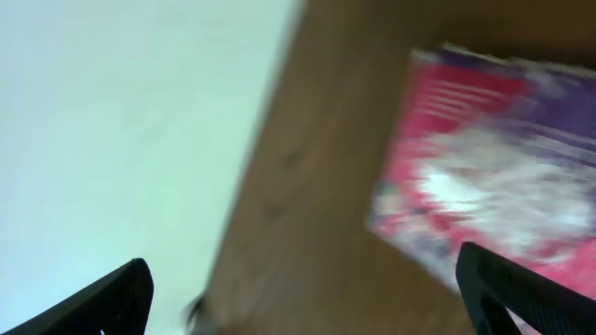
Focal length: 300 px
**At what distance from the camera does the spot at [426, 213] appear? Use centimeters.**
Close to 18.0 cm.

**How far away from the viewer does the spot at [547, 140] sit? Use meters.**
I'd say 0.136 m.

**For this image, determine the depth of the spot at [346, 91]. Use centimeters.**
Looks like 29.2 cm.

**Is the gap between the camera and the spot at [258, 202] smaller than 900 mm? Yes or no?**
Yes

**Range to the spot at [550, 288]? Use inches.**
The spot at [550, 288] sits about 2.5 in away.

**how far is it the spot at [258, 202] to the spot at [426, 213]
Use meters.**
About 0.263 m.

